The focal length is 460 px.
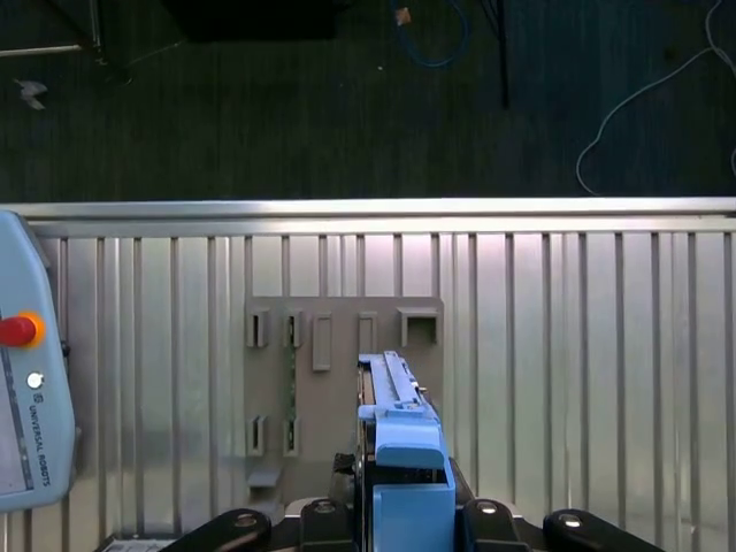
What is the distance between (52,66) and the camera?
1.315 m

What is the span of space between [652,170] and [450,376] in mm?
1228

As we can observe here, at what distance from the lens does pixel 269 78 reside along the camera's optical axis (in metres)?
1.325

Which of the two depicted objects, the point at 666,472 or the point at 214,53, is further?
the point at 214,53

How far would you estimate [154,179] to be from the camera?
1.318 metres

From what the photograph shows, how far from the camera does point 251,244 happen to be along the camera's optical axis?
484mm

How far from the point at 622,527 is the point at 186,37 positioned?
1.522 meters

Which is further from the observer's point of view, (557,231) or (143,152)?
(143,152)

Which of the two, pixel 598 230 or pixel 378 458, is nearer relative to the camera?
pixel 378 458

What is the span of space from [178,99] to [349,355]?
1.173m

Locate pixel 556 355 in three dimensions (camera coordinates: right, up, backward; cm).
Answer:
(20.2, -8.0, -48.8)

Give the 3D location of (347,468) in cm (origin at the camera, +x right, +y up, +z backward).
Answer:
(-0.6, -5.6, -13.5)

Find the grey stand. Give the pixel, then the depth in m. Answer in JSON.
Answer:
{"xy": [344, 335], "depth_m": 0.473}

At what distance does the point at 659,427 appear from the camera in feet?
1.606

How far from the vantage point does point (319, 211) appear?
1.589ft

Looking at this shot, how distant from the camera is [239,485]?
1.583 ft

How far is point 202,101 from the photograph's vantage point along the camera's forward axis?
52.03 inches

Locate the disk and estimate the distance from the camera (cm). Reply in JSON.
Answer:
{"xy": [396, 444], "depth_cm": 11.1}

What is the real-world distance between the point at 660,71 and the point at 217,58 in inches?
52.01
